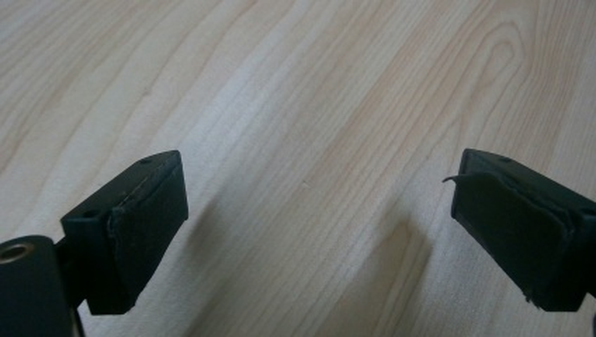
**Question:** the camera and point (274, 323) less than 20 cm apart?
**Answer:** yes

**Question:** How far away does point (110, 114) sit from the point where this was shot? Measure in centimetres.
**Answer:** Maybe 12.0 cm.

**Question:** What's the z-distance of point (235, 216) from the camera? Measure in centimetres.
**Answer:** I'd say 10.8 cm.

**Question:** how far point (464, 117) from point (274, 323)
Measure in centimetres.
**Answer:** Roughly 10.9 cm.

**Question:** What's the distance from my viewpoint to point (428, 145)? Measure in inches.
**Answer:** The depth is 4.8 in.

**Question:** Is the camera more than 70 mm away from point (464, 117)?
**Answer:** yes

